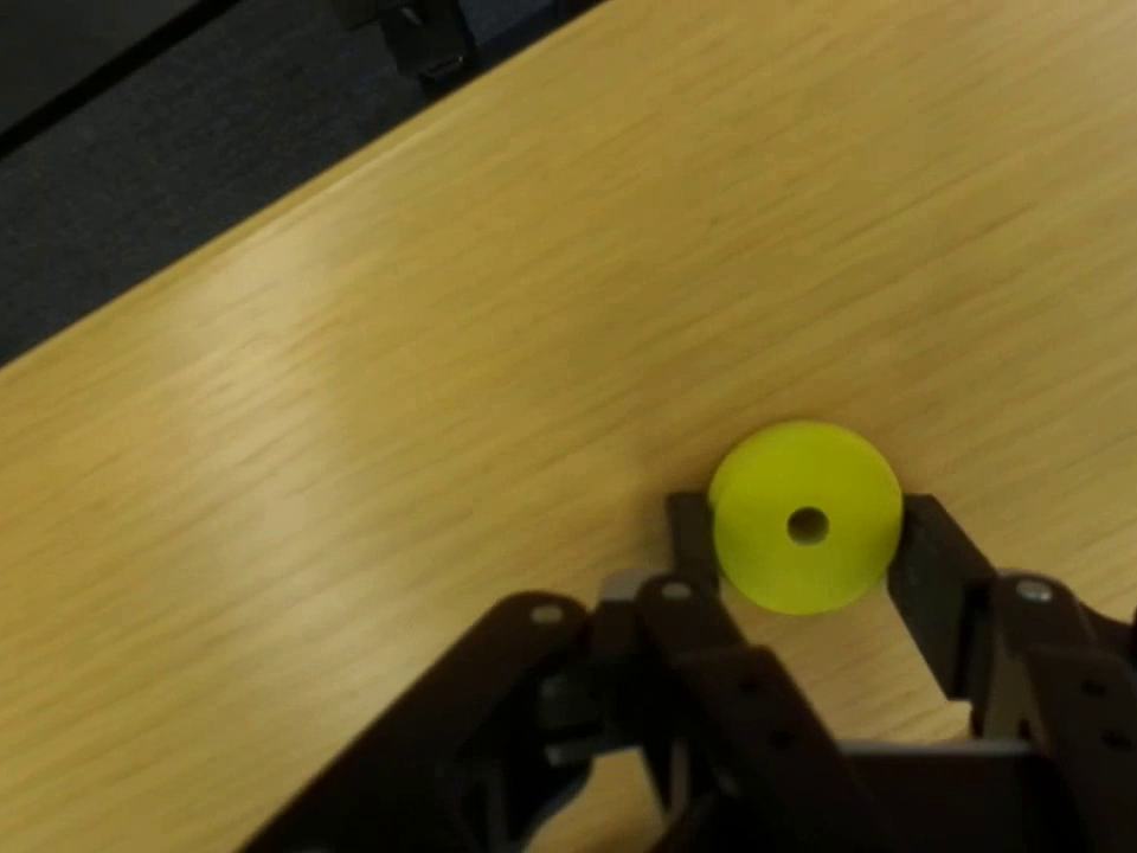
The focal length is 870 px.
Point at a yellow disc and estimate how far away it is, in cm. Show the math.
Location: (803, 495)
Edge pixels: (796, 422), (818, 611)
Span in pixels = √((818 - 796)² + (611 - 422)²) = 190 px
Actual span ≈ 3.6 cm
Distance = focal length · actual span / span in pixels = 870 · 3.6 / 190 = 16.5 cm
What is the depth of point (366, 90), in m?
0.963
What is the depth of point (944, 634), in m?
0.141
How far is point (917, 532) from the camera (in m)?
0.154
